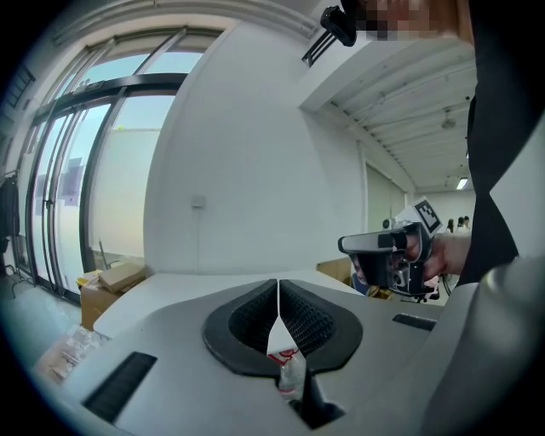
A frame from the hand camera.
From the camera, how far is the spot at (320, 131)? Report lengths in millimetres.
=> It's roughly 1273 millimetres from the lens.
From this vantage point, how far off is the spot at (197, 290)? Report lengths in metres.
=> Somewhere near 0.593 metres.
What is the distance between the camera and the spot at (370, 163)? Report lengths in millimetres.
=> Around 2033 millimetres.
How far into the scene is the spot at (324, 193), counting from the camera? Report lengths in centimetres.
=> Close to 126.8 centimetres.
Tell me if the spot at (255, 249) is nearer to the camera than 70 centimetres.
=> no
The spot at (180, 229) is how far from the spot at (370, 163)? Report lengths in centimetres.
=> It's about 300.4 centimetres.
